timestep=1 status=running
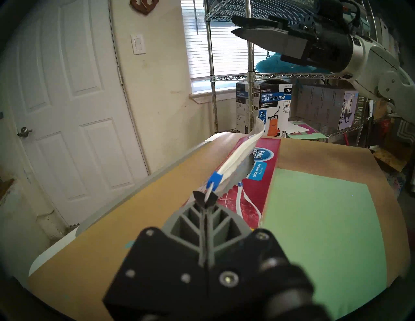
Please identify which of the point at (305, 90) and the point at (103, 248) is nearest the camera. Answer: point at (103, 248)
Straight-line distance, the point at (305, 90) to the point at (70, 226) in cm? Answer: 229.6
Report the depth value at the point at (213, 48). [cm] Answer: 101.6
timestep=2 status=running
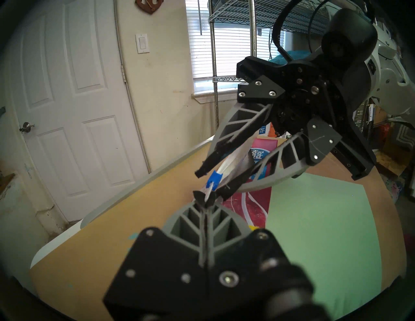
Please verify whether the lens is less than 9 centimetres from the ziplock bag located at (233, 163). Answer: No
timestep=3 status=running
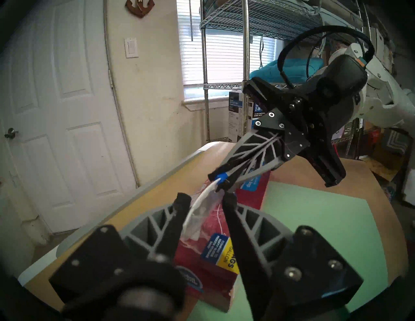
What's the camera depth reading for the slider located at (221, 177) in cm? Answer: 14.7
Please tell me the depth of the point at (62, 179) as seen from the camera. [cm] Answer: 91.7
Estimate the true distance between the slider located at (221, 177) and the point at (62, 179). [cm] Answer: 126.5
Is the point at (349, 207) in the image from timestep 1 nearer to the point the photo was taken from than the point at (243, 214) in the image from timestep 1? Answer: No
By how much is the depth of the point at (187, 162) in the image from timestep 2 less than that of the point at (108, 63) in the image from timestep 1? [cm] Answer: 42.2
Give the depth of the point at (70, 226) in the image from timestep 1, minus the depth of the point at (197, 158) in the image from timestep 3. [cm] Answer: 69.0
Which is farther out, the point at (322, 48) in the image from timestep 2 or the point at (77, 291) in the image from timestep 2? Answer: point at (77, 291) in the image from timestep 2
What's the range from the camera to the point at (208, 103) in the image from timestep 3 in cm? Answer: 109.1
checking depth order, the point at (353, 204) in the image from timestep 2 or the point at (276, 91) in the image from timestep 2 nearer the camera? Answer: point at (276, 91) in the image from timestep 2
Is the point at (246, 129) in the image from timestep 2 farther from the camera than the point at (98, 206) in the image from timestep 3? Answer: No
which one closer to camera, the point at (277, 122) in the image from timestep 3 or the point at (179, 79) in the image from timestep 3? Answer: point at (277, 122) in the image from timestep 3
